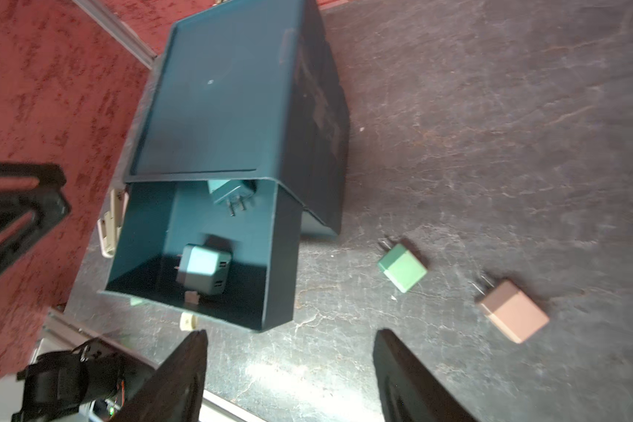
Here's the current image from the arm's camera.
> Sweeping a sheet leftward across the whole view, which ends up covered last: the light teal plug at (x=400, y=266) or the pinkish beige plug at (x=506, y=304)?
the light teal plug
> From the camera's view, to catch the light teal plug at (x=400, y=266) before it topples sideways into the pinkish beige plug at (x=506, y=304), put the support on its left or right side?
right
